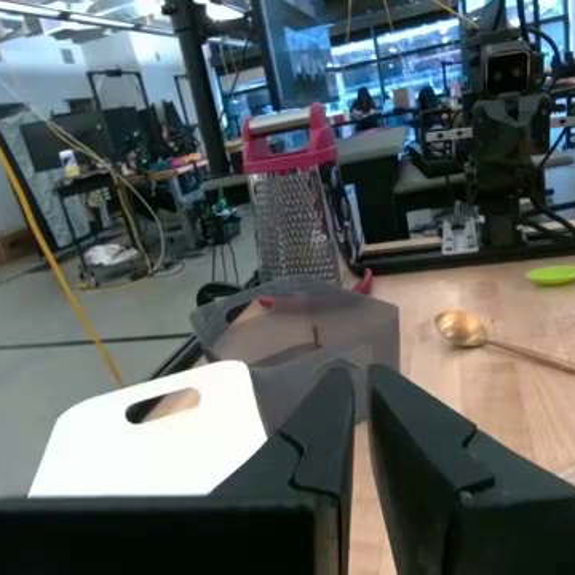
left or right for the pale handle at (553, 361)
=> Right
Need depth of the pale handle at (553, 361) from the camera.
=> Around 44.6 cm
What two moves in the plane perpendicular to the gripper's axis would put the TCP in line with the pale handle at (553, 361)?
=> 20.4 cm right and 15.2 cm down
